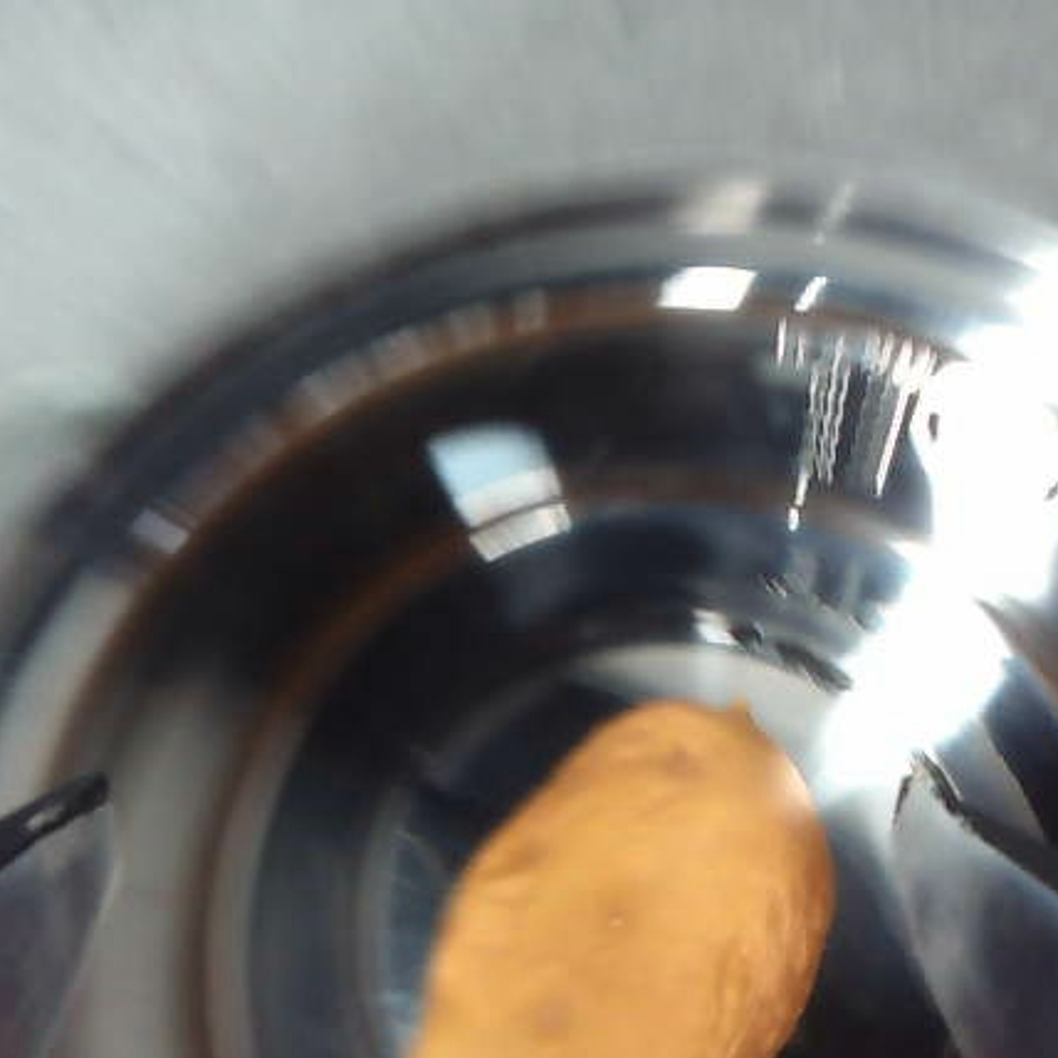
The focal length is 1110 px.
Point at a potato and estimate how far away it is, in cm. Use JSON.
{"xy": [624, 962], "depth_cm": 17.6}
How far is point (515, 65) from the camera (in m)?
0.40
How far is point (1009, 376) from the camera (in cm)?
18.6
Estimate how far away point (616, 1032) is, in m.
0.17
